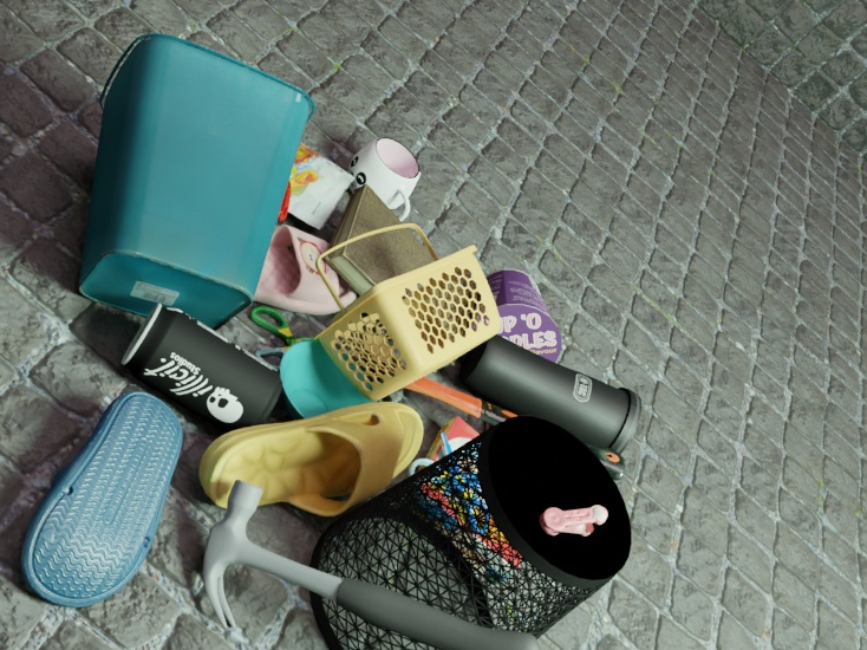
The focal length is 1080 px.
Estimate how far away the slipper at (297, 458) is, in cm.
107.3
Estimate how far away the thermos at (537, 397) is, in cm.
133.5
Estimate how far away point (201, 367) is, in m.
1.033
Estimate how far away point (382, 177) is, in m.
1.396
